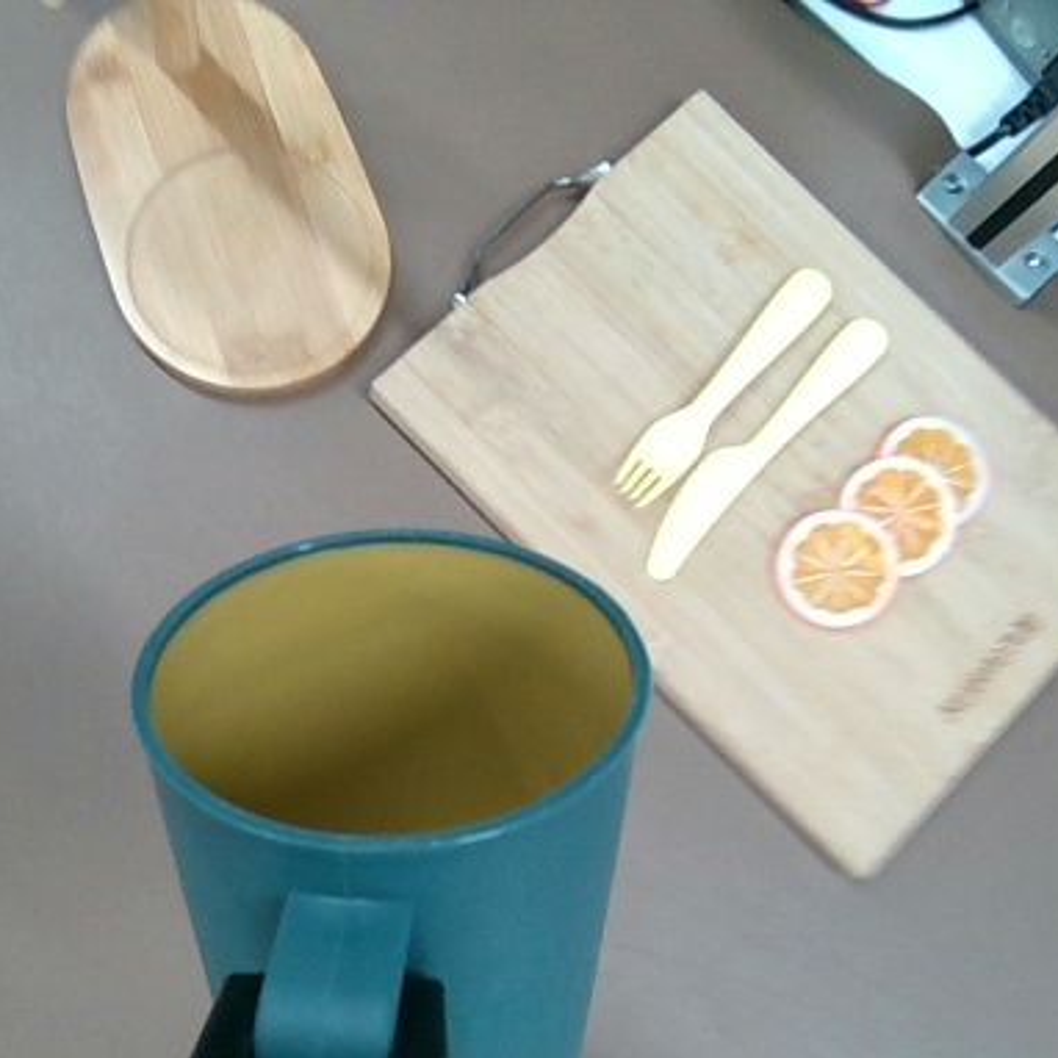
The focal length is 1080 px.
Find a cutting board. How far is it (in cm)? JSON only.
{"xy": [527, 394], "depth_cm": 51.7}
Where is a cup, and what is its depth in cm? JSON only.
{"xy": [391, 718], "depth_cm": 22.2}
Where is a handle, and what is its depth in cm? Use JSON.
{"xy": [804, 297], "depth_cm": 52.7}
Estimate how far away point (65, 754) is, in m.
0.494
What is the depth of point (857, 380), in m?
0.527
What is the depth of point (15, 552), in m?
0.505
